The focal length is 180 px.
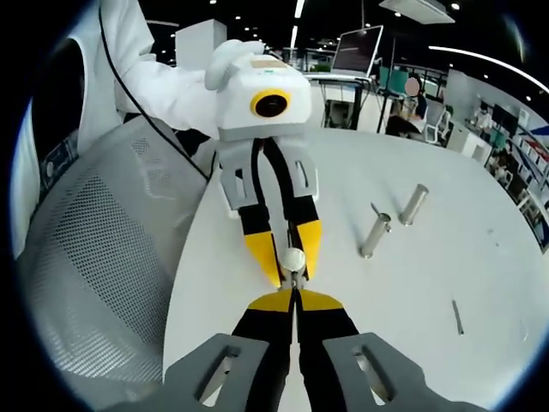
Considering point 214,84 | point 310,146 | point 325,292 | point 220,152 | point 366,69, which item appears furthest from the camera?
point 366,69

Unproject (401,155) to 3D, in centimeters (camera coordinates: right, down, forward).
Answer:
(31.4, -14.6, 40.7)

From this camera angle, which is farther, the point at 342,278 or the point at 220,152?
the point at 342,278

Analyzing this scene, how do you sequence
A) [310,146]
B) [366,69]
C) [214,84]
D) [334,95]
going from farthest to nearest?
[334,95] > [366,69] > [310,146] > [214,84]

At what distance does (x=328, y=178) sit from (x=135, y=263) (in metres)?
0.319

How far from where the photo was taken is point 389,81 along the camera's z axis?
3.949ft

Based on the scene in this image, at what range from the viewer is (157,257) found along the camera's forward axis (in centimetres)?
18.6

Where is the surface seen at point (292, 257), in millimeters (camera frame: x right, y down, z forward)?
(4, 33, 122)

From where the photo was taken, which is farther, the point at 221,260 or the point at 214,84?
the point at 221,260

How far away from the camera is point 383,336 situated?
4.99 inches

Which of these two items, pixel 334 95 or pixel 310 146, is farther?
pixel 334 95

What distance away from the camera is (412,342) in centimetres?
11.4

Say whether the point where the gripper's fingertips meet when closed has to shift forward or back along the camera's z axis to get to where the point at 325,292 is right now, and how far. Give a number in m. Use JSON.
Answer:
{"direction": "forward", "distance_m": 0.042}

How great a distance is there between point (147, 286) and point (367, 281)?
0.832 feet

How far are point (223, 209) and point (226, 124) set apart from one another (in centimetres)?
15.2

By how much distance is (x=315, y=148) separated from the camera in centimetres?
39.9

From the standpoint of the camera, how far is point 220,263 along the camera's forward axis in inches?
7.48

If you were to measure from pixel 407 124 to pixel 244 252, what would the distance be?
236.1 cm

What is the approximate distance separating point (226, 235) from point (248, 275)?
2.47 inches

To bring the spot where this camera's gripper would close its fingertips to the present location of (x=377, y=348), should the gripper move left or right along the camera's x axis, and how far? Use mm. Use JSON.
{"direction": "right", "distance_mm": 29}

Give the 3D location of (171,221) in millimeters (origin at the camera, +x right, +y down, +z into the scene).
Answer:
(-162, 16, 222)

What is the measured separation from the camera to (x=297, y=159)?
0.508 ft

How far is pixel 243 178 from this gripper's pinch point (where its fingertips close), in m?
0.096

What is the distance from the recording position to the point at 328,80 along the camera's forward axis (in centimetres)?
47.9

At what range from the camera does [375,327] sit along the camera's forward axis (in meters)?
0.135

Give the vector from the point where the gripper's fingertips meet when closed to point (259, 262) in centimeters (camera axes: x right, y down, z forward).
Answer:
(-2.4, -2.3, 0.7)

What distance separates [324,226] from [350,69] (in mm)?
694
